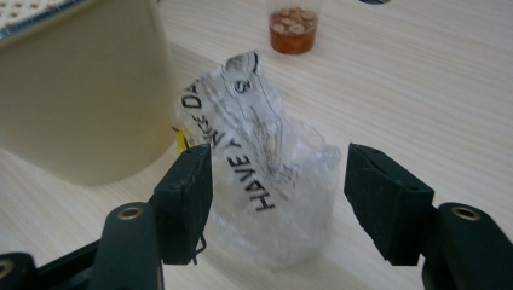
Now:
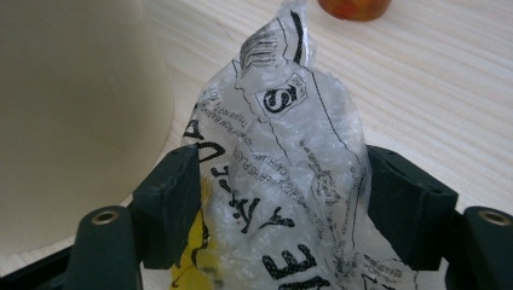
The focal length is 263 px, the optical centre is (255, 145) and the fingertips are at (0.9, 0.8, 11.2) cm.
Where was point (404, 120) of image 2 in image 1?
[317, 107]
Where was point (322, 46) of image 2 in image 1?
[270, 70]
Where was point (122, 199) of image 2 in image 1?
[150, 161]
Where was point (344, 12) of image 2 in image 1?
[285, 50]
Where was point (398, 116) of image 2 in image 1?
[314, 105]
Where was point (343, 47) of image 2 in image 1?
[283, 69]
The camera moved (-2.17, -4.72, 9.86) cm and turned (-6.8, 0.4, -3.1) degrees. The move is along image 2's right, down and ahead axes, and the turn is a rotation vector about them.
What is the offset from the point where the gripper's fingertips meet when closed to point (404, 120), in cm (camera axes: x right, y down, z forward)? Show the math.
In image 1: (317, 107)
Lens distortion: small
With the camera's turn undone = (317, 107) rotated by (6.8, -0.4, 3.1) degrees = (319, 78)
Parallax in x = 319 - 404 = -85 px
Pixels from centre = 319 - 255 = 64 px
Depth = (focal length × move right - pixels from centre × move ahead) / parallax = (263 × (-2.17) - 64 × 9.86) / (-85) = (-570.71 - 631.04) / (-85) = -1201.75 / (-85) = 14.1 cm
Right of the camera = (x - centre x) × depth / focal length = (404 - 255) × 14.1 / 263 = 8.0 cm
Down from the camera = (y - centre y) × depth / focal length = (120 - 145) × 14.1 / 263 = -1.3 cm
From the fingertips = (right, down, depth) - fingertips = (8.0, -1.3, 14.1) - (0.9, 0.8, 11.2) = (7.1, -2.1, 2.9) cm
Between the fingers? no
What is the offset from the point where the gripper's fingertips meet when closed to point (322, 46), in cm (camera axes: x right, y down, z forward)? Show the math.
In image 1: (270, 70)
Lens distortion: small
With the camera's turn undone = (270, 70) rotated by (6.8, -0.4, 3.1) degrees = (274, 36)
Parallax in x = 274 - 322 = -48 px
Pixels from centre = 274 - 255 = 19 px
Depth = (focal length × move right - pixels from centre × move ahead) / parallax = (263 × (-2.17) - 19 × 9.86) / (-48) = (-570.71 - 187.34) / (-48) = -758.05 / (-48) = 15.8 cm
Right of the camera = (x - centre x) × depth / focal length = (322 - 255) × 15.8 / 263 = 4.0 cm
Down from the camera = (y - centre y) × depth / focal length = (46 - 145) × 15.8 / 263 = -5.9 cm
From the fingertips = (right, down, depth) - fingertips = (4.0, -5.9, 15.8) - (0.9, 0.8, 11.2) = (3.1, -6.7, 4.6) cm
Between the fingers? no
